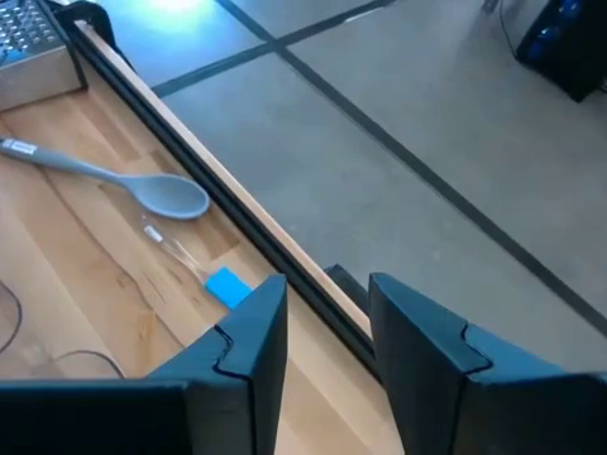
[request] Camera distance of the spot at (538, 306)?
[reply] roughly 1.52 m
[request] how far is the spot at (430, 182) from the spot at (538, 306) in real life
[reply] roughly 0.62 m
[request] The spot at (159, 341) nearer to the lens than the spot at (296, 128)? Answer yes or no.
[reply] yes
[request] When you look at this picture and think about how far things are from the camera, which would you say is nearer, the spot at (269, 257) or the spot at (531, 169)?
[reply] the spot at (269, 257)
[request] Is the spot at (430, 182) more than 1 m from where the picture was taken? Answer yes or no.
[reply] yes
